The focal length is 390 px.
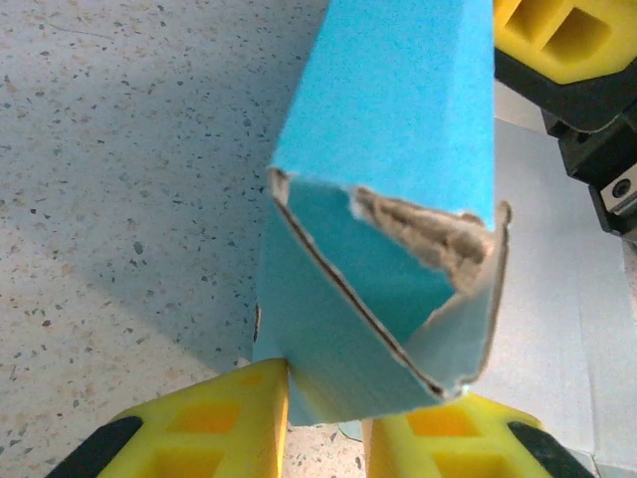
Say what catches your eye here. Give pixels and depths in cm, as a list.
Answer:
- paper box (398, 119): 4.8 cm

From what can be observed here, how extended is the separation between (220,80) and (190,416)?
0.599 ft

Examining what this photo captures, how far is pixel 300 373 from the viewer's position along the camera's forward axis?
0.085 m

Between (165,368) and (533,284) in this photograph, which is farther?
(533,284)

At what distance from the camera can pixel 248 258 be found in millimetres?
173

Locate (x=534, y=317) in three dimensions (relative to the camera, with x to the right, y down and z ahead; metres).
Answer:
(0.121, 0.044, 0.214)

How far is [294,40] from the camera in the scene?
23.7 cm

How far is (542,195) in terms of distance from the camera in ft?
0.847

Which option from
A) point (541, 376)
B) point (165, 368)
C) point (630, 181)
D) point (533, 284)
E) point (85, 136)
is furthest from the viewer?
point (533, 284)

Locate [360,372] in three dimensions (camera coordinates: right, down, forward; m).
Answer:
(0.007, 0.021, 0.059)

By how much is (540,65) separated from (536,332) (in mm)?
168

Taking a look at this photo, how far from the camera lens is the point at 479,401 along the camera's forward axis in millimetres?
69

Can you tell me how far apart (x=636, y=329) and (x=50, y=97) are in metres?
0.346

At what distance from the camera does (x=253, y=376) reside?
0.079m

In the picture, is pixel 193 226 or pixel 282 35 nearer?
pixel 193 226

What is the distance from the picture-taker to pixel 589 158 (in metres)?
0.120

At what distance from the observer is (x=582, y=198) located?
0.272 metres

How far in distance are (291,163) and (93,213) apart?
0.144 meters
